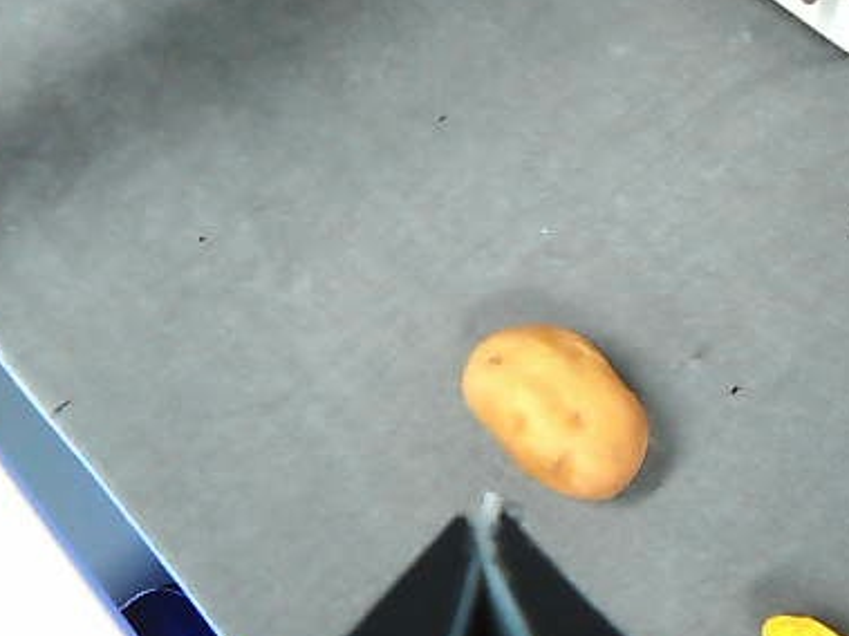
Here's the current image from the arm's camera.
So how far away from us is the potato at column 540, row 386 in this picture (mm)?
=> 437 mm
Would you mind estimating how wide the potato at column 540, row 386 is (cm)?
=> 5.9 cm
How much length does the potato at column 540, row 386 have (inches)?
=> 3.5 in
